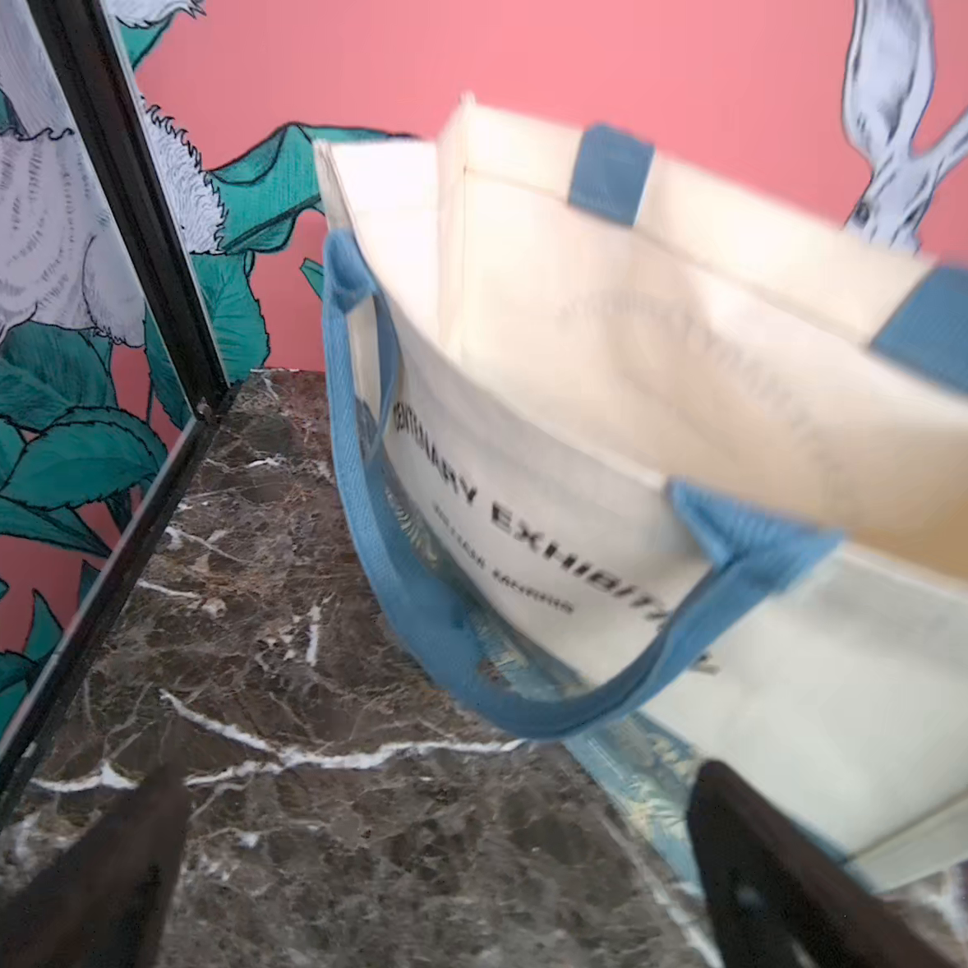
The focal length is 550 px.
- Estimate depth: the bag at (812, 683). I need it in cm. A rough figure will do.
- 17 cm
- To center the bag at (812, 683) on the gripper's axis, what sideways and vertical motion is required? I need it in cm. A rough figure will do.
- Right by 12 cm, down by 4 cm
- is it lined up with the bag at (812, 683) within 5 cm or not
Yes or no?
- No
